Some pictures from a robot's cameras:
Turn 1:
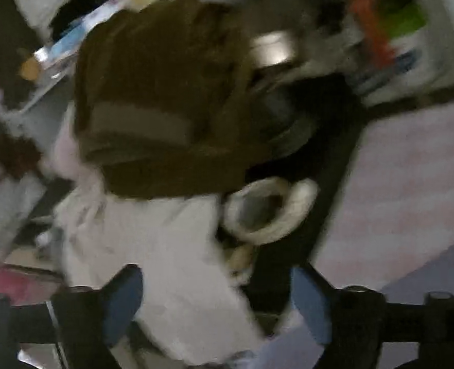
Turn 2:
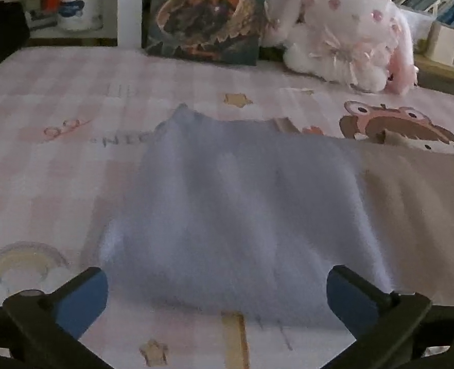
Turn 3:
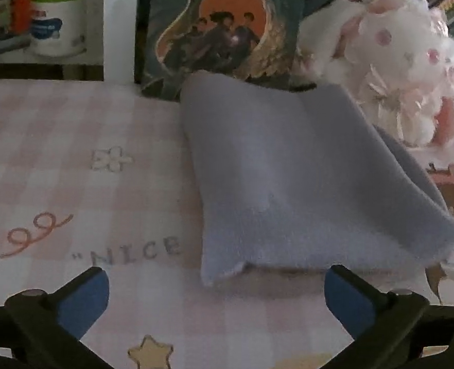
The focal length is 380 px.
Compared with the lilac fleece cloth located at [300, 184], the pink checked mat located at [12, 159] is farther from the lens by 4.8 cm.
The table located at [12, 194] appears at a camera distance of 27.6 cm.
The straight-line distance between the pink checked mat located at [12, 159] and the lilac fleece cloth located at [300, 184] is 25.0 cm.
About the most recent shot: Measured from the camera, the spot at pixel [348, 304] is 11.8 cm away.
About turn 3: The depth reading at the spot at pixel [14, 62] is 46.8 cm.
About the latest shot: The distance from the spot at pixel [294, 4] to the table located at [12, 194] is 32.4 cm.
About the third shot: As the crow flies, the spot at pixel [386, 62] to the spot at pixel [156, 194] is 28.2 cm.
